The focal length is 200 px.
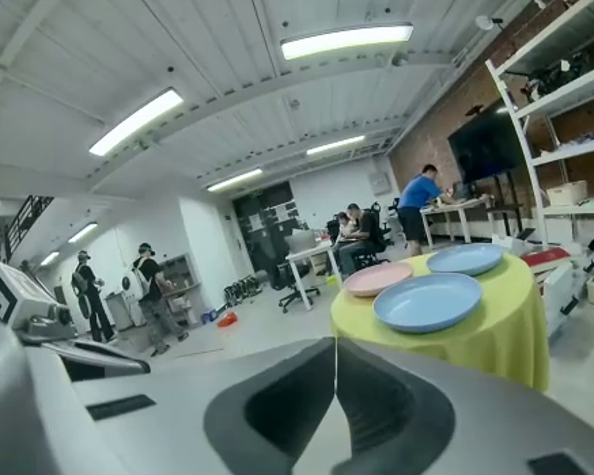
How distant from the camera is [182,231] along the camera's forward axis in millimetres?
3744

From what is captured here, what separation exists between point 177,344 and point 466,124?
4.93 meters

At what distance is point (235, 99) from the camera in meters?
2.22

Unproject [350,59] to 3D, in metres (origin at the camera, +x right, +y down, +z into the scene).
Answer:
(0.547, -2.209, 2.002)

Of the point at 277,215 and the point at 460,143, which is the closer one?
the point at 460,143

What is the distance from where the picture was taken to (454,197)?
2.42 meters

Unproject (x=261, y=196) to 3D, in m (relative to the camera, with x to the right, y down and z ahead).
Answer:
(-0.914, -1.050, 5.259)

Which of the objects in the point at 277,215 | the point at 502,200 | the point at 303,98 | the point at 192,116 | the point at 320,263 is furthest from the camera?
the point at 277,215

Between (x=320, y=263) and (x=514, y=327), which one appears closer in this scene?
(x=514, y=327)

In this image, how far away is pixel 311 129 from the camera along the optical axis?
12.304 feet

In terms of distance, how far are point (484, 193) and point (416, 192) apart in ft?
3.61

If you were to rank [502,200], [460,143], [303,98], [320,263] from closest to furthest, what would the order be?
[502,200]
[460,143]
[303,98]
[320,263]

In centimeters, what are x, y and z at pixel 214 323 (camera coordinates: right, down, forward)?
(-144.3, 144.1, 333.5)

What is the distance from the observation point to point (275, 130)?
3493 mm

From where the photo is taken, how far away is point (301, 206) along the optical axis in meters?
5.06

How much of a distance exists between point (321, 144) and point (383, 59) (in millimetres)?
2133

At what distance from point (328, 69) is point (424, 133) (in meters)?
2.46

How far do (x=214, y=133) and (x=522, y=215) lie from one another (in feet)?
14.71

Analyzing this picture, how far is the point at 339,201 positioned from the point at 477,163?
3.39 metres

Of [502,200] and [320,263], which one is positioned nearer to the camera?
[502,200]

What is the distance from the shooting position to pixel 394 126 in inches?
150.81

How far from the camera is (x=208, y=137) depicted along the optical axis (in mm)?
3087

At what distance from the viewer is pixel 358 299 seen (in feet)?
1.93
